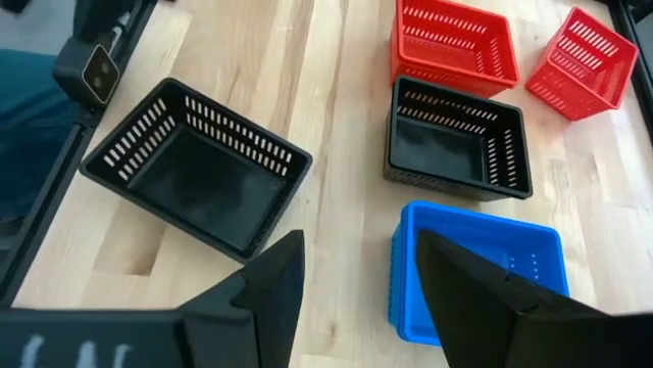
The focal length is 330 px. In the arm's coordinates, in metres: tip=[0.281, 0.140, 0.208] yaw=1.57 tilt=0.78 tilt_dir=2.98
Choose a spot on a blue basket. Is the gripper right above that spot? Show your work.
Blue basket: pixel (495, 237)
Spot straight below the gripper: (304, 299)
Error right in the picture ≈ 0.189 m
Error up in the picture ≈ 0.061 m
Picture right, in the arm's axes = (cos(yaw), sin(yaw)) = (cos(1.57), sin(1.57)) = (0.001, 1.000)
Picture up, in the arm's axes = (-sin(yaw), cos(yaw)) = (-1.000, 0.001)
Move = error right × picture right + error up × picture up = 0.189 × (0.001, 1.000) + 0.061 × (-1.000, 0.001) = (-0.061, 0.189) m
Goal = tip + move = (0.281, 0.140) + (-0.061, 0.189) = (0.220, 0.329) m
Distance to move = √((-0.061)² + 0.189²) = 0.199 m
Lined up (within 0.02 m)? 0.199 ≥ 0.02, so no
